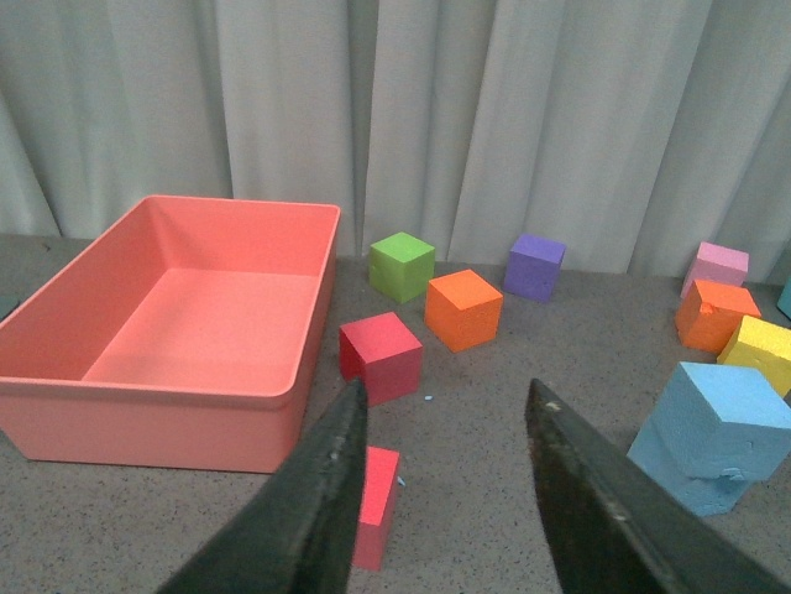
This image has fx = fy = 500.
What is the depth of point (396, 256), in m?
0.613
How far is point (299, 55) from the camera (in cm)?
58.2
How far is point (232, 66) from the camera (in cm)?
59.5
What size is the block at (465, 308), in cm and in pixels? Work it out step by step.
Actual size ≈ 9.6 cm
Endpoints: (425, 321), (502, 298)
Size in the image = √((502 − 425)² + (321 − 298)²) = 80 px
